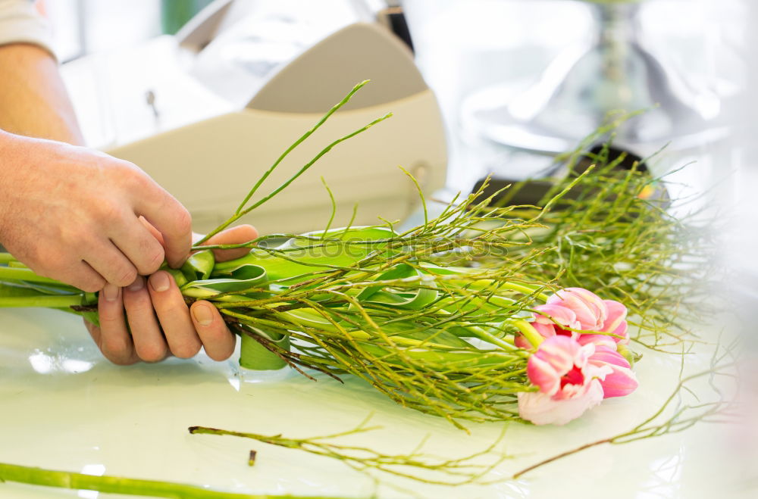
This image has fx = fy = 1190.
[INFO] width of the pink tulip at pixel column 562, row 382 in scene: 0.06 m
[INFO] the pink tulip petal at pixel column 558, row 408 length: 0.06 m
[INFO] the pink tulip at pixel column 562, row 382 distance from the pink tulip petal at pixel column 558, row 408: 0.02 m
